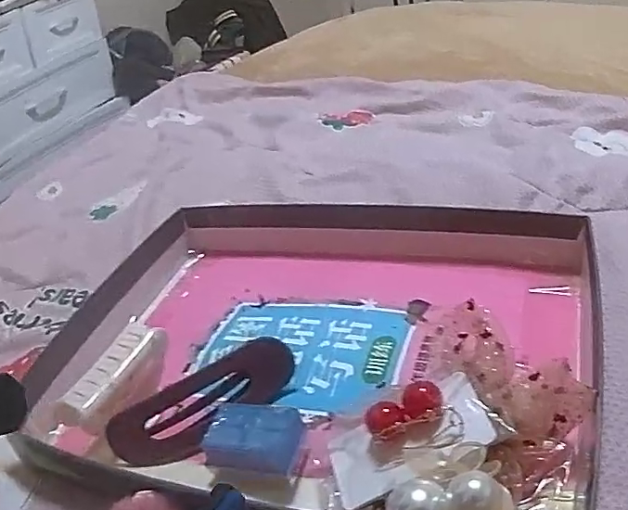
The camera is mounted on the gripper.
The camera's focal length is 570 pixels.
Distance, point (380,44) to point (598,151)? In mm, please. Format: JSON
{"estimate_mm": 733}
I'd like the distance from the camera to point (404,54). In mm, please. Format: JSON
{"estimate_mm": 981}
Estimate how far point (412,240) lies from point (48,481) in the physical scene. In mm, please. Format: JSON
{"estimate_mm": 273}
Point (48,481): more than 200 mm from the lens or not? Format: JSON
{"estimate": true}
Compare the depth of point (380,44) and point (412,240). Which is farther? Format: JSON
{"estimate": "point (380,44)"}
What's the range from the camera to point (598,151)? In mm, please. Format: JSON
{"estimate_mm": 460}
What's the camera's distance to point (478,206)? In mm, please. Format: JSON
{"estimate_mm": 415}
